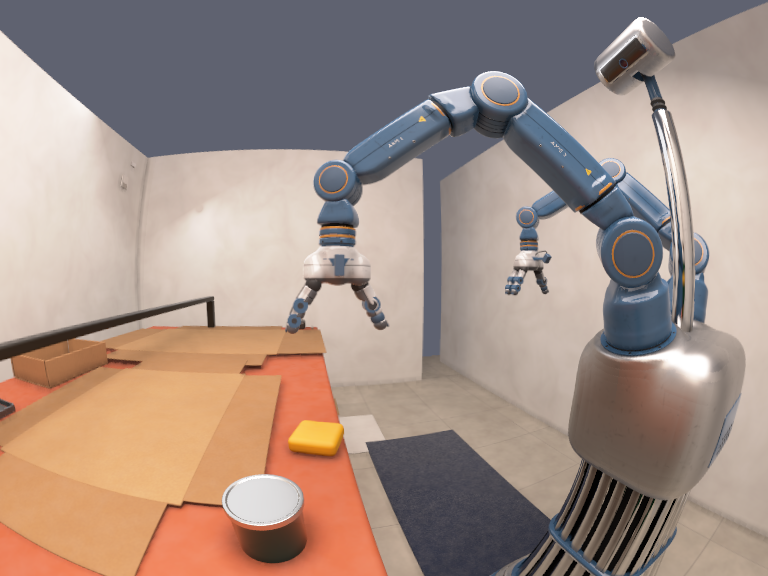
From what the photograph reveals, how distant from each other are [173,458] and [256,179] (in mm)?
2804

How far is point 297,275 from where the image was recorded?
284.3 centimetres

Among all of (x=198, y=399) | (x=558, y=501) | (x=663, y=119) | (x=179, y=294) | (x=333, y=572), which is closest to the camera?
(x=333, y=572)

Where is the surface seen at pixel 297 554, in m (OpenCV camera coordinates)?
(-0.109, 0.334, 0.271)

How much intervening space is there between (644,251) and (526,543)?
125.6 centimetres

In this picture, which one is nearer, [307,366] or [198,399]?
[198,399]

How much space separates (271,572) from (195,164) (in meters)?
3.308

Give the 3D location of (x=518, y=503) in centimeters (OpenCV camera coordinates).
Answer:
(66.2, 106.0, 114.4)

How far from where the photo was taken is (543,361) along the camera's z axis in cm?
207.3

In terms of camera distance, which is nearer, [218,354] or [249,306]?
[218,354]

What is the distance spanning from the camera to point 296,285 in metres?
2.843

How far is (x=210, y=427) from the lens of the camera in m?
0.562

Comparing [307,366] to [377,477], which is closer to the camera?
[307,366]

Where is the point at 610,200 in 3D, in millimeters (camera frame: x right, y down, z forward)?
(350, -135, 369)

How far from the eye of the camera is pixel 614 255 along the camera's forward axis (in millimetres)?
378

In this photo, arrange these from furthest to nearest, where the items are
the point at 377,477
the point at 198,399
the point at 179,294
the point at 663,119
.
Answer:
the point at 179,294, the point at 377,477, the point at 198,399, the point at 663,119

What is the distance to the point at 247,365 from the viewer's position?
1.057 m

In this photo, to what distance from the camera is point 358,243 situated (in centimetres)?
297.8

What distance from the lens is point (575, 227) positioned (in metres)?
1.760

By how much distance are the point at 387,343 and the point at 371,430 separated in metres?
1.147

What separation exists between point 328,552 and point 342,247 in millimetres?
436

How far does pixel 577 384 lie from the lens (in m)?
0.518

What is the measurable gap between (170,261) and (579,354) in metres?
3.573
